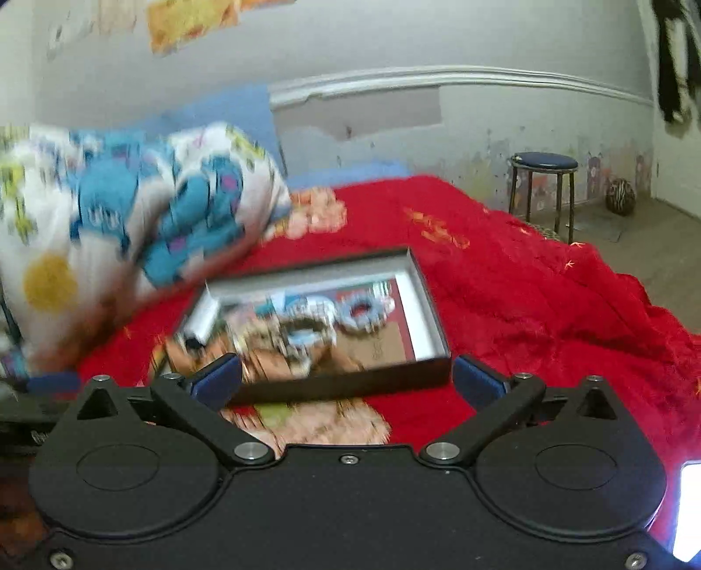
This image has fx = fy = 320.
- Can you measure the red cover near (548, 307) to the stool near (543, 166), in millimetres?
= 975
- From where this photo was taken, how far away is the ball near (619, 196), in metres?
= 1.504
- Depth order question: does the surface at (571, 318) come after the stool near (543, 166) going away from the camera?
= no
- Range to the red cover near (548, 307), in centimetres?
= 34.1
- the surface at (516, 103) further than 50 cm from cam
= yes
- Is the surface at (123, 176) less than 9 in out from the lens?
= no
